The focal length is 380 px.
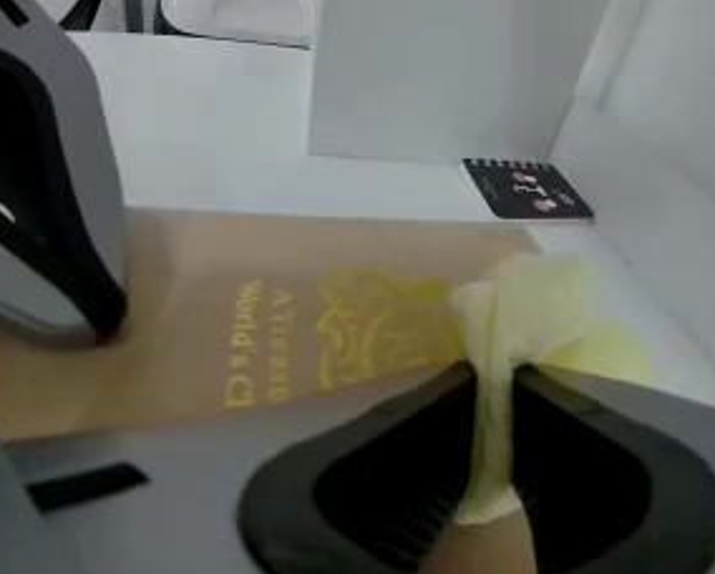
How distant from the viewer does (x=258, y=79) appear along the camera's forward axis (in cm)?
38.8

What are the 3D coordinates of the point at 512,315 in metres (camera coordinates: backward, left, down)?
(-0.104, -0.043, 0.010)

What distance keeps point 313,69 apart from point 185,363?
0.694 ft

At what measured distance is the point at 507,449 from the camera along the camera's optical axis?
107 millimetres

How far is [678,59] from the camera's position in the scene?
182 mm

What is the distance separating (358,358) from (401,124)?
0.216 metres

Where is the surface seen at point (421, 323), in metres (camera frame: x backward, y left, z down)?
(-0.142, -0.023, 0.014)

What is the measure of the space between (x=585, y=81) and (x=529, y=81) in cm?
6.1

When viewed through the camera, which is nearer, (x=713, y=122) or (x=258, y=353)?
(x=258, y=353)

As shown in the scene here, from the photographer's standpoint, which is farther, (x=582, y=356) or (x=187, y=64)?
(x=187, y=64)

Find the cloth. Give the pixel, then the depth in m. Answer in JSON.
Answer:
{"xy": [519, 320], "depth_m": 0.103}

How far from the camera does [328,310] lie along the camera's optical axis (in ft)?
0.475

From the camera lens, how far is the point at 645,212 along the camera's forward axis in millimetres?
222

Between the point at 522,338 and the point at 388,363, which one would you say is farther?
the point at 388,363

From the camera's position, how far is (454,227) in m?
0.187

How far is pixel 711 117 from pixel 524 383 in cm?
25.1

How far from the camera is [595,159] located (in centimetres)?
26.3

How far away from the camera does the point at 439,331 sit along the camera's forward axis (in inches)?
5.50

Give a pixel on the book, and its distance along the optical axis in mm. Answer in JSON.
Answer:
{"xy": [260, 336], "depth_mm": 134}
